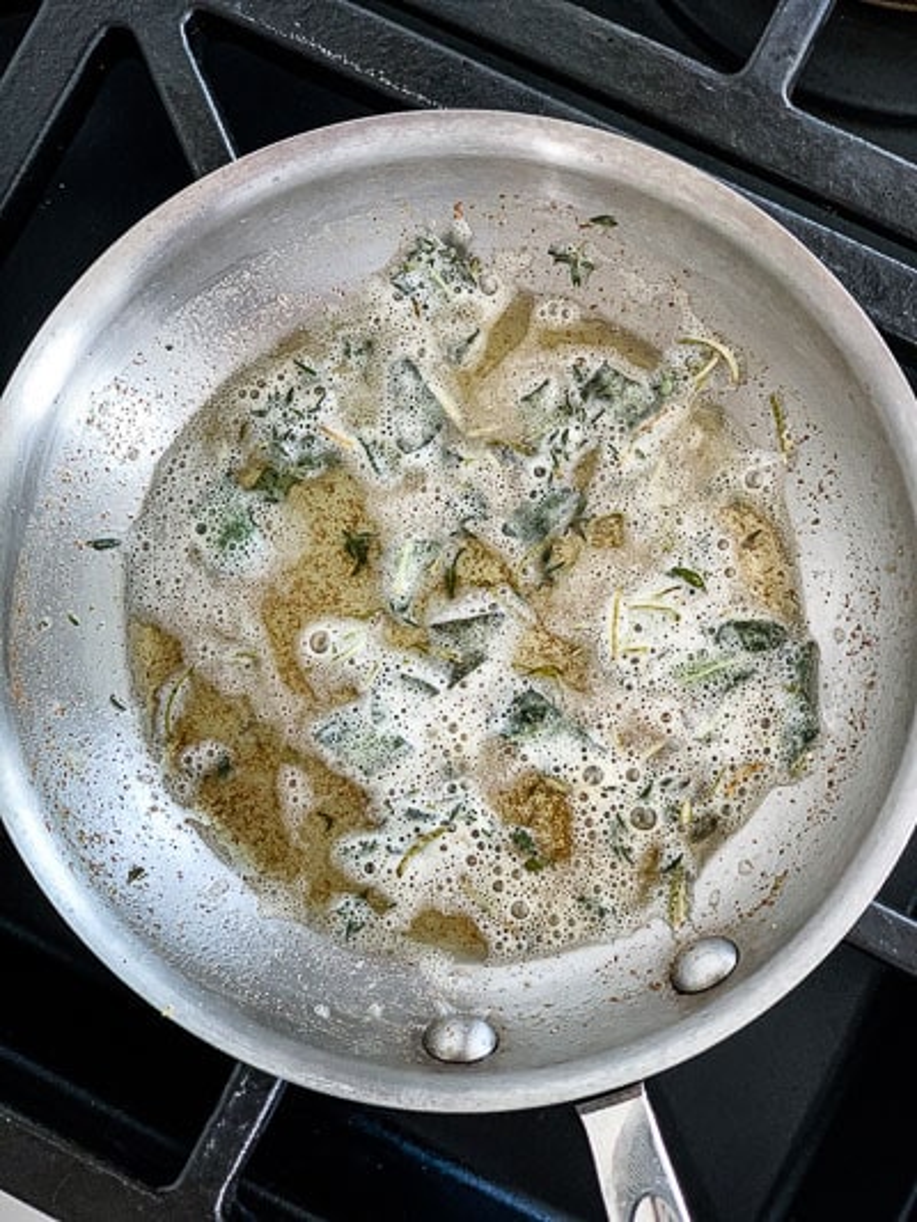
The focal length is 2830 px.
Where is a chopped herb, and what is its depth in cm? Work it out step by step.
Pixel: (801, 705)
Edge pixels: (796, 773), (810, 640)
Size in pixels = sqrt((810 - 796)^2 + (773 - 640)^2) = 134 px
Actual size: about 3.6 cm
Distance from the camera = focal length * actual size / size in pixels = 2830 * 3.6 / 134 = 76.0 cm
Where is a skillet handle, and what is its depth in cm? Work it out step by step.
Pixel: (631, 1158)
Edge pixels: (606, 1097), (656, 1220)
Size in pixels = sqrt((656 - 606)^2 + (1220 - 1097)^2) = 133 px
Actual size: about 3.4 cm
Distance from the camera = focal length * actual size / size in pixels = 2830 * 3.4 / 133 = 72.3 cm
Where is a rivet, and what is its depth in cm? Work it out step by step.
Pixel: (459, 1039)
Edge pixels: (425, 1039), (498, 1042)
Size in pixels = sqrt((498 - 425)^2 + (1042 - 1039)^2) = 73 px
Actual size: about 2.0 cm
Distance from the camera = focal length * actual size / size in pixels = 2830 * 2.0 / 73 = 77.5 cm
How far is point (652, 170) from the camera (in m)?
0.742
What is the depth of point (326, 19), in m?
0.788
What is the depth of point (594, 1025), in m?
0.763
